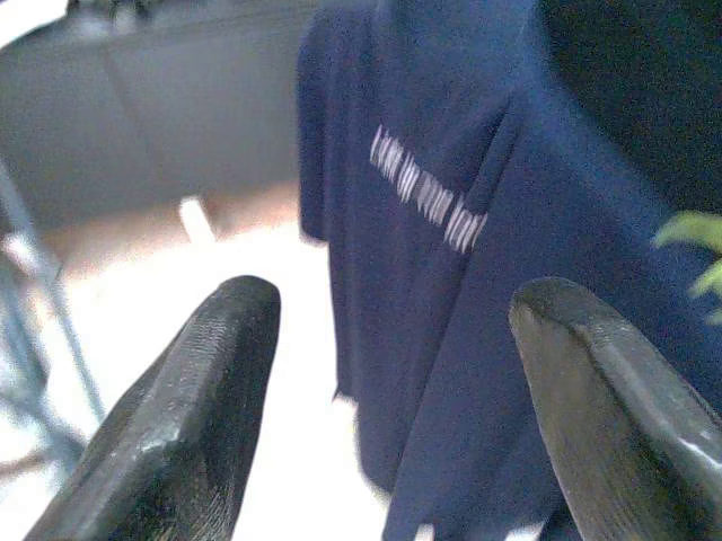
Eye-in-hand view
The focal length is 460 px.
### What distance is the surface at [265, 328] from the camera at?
84 mm.

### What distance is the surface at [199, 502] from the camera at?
60 mm.

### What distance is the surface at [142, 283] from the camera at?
1030 mm.

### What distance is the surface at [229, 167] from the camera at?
882 mm.

